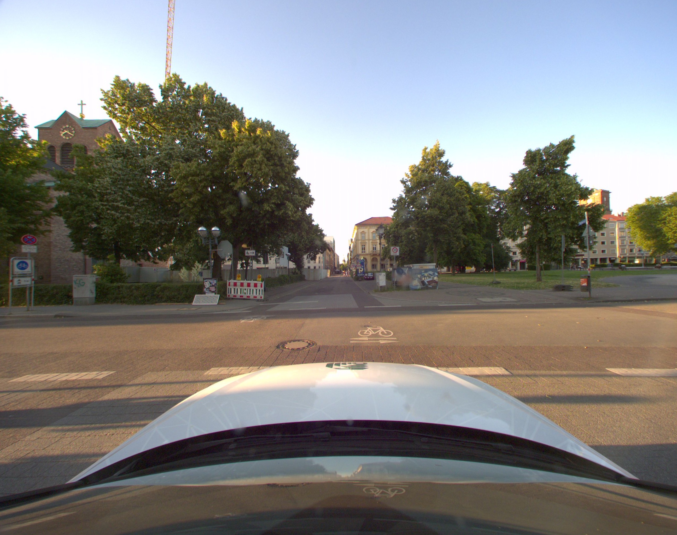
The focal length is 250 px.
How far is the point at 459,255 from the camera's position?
34.8 meters

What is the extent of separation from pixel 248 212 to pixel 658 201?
113m

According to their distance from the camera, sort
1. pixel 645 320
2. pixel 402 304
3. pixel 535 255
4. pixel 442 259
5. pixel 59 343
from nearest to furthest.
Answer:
pixel 59 343, pixel 645 320, pixel 402 304, pixel 535 255, pixel 442 259

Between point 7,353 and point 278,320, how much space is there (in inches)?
220

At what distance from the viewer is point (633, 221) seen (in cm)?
7419

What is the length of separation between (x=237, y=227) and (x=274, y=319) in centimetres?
1284

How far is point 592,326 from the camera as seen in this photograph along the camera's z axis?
6.02 metres

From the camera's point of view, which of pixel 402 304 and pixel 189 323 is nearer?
pixel 189 323

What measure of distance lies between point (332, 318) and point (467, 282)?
17.4m

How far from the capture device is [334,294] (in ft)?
54.2

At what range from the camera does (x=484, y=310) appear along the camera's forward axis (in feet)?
28.4

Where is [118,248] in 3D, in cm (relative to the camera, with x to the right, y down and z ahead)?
(-2779, -219, 3129)

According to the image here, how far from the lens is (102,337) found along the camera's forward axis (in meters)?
6.19

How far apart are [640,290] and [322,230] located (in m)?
37.1

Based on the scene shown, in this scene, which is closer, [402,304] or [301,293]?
[402,304]

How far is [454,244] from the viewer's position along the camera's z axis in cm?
2757

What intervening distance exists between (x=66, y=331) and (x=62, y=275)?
53018 mm

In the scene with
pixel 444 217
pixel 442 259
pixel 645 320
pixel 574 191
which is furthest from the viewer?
pixel 442 259

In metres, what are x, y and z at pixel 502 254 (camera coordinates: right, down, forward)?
(28.71, -2.00, 45.80)

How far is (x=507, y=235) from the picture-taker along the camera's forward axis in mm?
17396

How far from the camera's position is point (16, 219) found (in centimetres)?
2652

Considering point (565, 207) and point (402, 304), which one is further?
point (565, 207)

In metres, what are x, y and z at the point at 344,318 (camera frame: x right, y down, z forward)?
(0.04, 1.56, 7.65)
